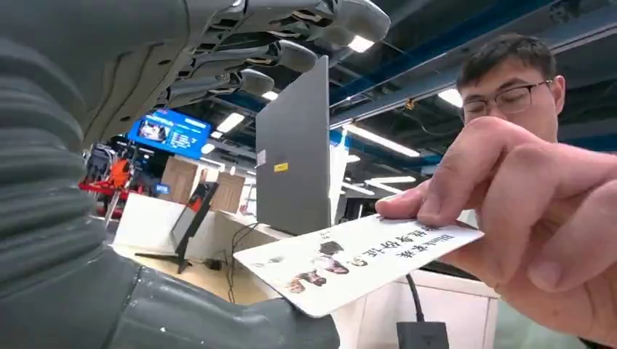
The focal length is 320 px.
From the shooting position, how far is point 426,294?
36.0 cm

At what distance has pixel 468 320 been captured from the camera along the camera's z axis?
0.385 metres

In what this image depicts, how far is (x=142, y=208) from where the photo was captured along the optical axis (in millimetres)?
1396

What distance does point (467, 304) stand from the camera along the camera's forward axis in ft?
1.264

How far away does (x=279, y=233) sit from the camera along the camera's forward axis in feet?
2.039

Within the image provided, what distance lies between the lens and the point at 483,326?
39.5 cm

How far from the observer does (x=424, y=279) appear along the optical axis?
0.360m
